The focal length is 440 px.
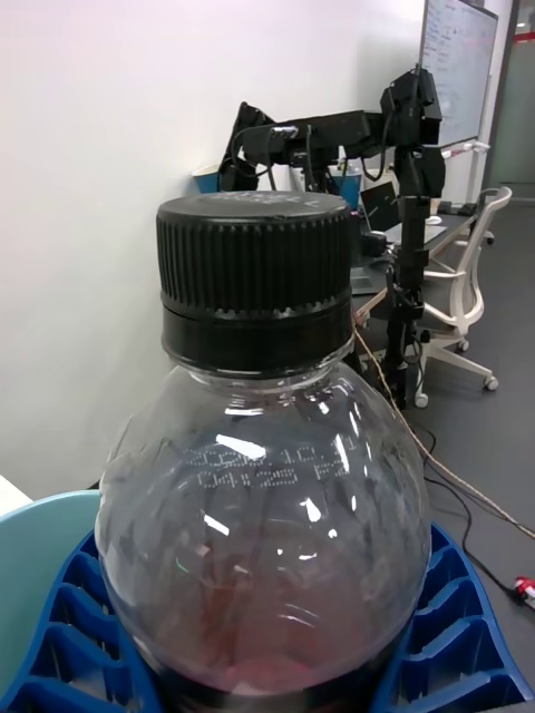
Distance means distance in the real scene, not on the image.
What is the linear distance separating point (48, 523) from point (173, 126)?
1588 millimetres

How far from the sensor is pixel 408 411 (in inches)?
81.23

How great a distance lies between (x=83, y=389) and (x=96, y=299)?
0.325 meters

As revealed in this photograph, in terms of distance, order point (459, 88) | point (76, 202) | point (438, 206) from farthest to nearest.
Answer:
point (459, 88)
point (438, 206)
point (76, 202)

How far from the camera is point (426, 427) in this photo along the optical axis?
1.955 meters

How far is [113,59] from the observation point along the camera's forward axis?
1.320 meters

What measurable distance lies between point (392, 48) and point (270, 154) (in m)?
2.808

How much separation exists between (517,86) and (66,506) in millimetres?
6496

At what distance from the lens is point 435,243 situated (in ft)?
6.412

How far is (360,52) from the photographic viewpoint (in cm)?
244.2

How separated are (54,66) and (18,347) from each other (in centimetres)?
80.0

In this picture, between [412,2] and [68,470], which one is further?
[412,2]

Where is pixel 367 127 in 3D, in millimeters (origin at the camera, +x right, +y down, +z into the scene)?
(124, -279, 521)

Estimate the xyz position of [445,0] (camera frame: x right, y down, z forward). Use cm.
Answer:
(107.8, -213.6, 256.8)

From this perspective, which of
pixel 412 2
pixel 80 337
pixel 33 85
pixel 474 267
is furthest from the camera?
pixel 412 2

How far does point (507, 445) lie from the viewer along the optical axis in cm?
181.2

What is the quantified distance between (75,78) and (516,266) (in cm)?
358.4

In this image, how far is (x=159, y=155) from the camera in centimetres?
154.9

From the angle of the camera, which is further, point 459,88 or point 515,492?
point 459,88

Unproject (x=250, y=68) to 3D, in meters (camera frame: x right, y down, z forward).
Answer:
(-0.056, -1.207, 1.789)

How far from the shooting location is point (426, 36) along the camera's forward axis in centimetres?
248.7

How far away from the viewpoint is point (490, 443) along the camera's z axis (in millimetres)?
1825

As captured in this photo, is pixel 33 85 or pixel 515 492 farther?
pixel 515 492
